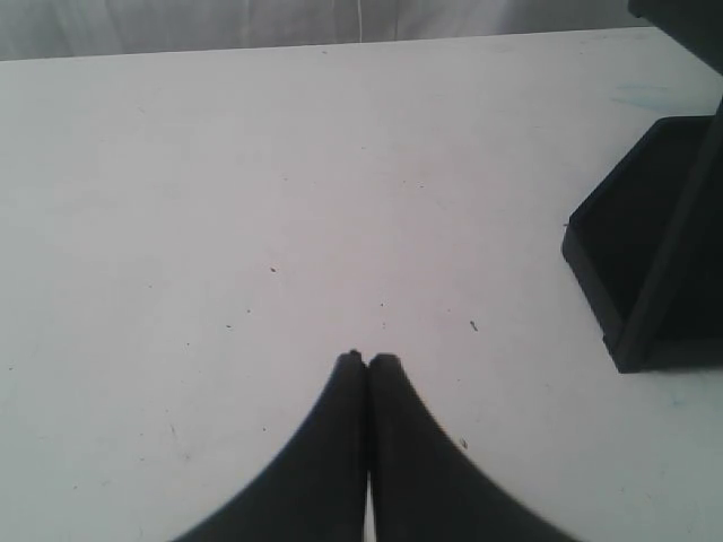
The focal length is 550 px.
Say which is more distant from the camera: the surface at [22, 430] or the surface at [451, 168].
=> the surface at [451, 168]
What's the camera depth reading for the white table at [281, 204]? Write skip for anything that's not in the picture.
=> 44.7 cm
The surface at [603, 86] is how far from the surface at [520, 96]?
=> 9.1 cm
